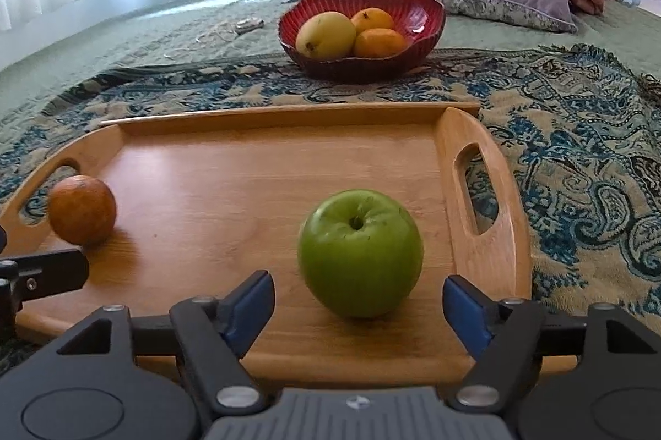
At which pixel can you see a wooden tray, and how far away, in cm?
x=233, y=160, 32.2 cm

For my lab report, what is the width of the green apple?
~5.6 cm

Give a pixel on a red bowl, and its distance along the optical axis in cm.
x=420, y=6, 52.0 cm

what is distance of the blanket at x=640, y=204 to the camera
~24.0 cm

